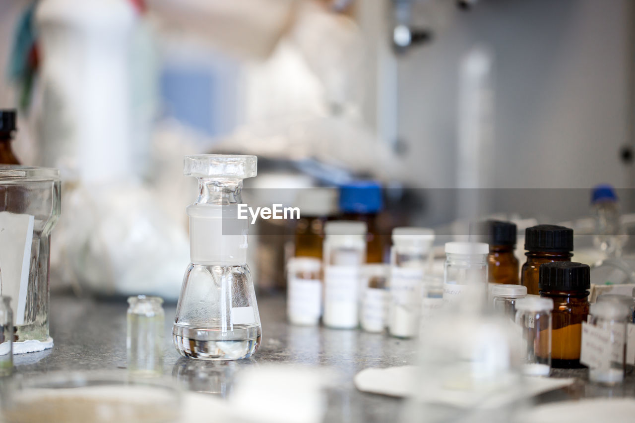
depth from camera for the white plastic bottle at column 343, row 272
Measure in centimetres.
Around 67.9 cm
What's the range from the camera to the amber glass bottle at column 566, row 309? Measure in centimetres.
Around 56.4 cm
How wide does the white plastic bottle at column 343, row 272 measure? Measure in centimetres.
Around 2.4 cm
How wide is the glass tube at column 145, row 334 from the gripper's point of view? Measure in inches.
Around 0.7 in
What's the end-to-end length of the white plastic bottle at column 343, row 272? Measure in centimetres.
Around 7.3 cm
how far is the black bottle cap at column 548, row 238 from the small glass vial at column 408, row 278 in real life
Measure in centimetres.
Around 9.9 cm
